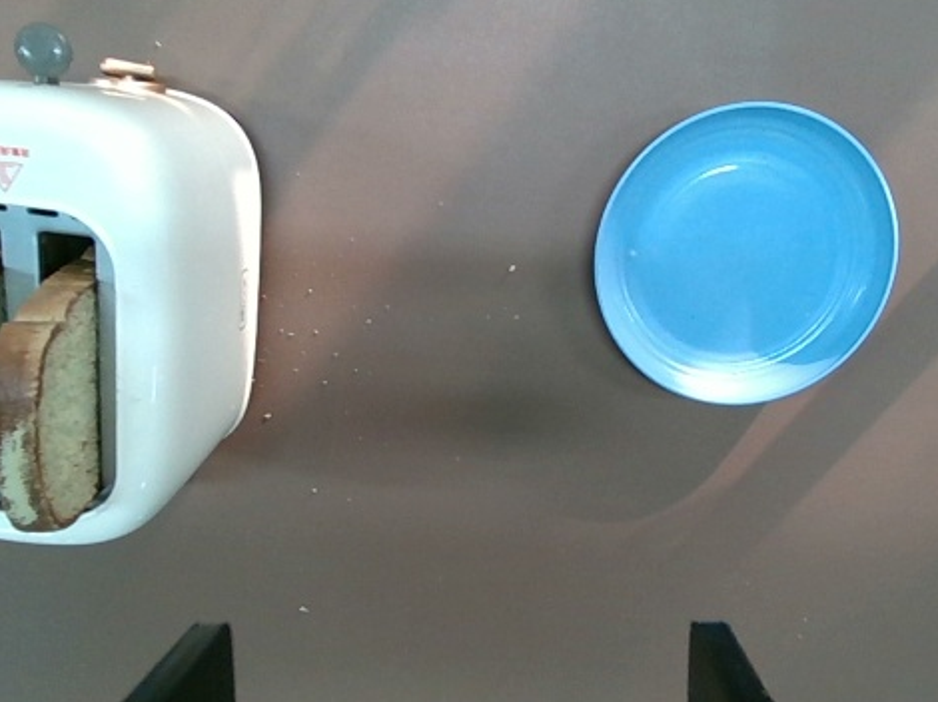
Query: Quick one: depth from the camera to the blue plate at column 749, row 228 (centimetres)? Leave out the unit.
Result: 51.5
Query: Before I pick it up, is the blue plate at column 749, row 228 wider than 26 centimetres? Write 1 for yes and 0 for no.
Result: 0
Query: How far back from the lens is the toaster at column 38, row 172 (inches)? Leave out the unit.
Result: 13.1
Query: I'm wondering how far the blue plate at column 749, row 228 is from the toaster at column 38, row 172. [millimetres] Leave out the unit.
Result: 406
